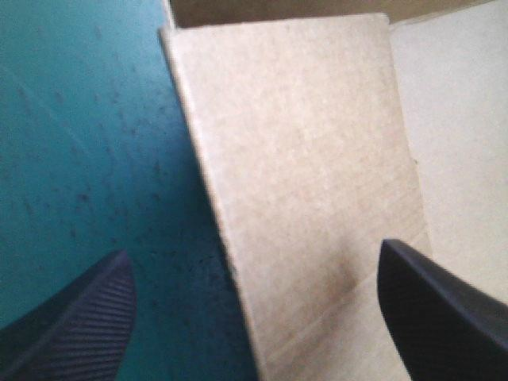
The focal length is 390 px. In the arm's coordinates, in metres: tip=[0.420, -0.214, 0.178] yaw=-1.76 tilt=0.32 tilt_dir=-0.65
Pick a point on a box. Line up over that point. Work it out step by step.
Box: at (346, 132)
Going straight down, the gripper lands at: (256, 273)
Error right in the image ≈ 0.033 m
Error up in the image ≈ 0.043 m
Image right, in the arm's axes = (cos(yaw), sin(yaw)) = (cos(-1.76), sin(-1.76)) = (-0.188, -0.982)
Image up, in the arm's axes = (-sin(yaw), cos(yaw)) = (0.982, -0.188)
Move = error right × image right + error up × image up = 0.033 × (-0.188, -0.982) + 0.043 × (0.982, -0.188) = (0.036, -0.040) m
New position = tip + move = (0.420, -0.214) + (0.036, -0.040) = (0.456, -0.254) m
Length of the move = √(0.036² + (-0.040)²) = 0.054 m
Lined up before moving (within 0.02 m)? 0.054 ≥ 0.02, so no
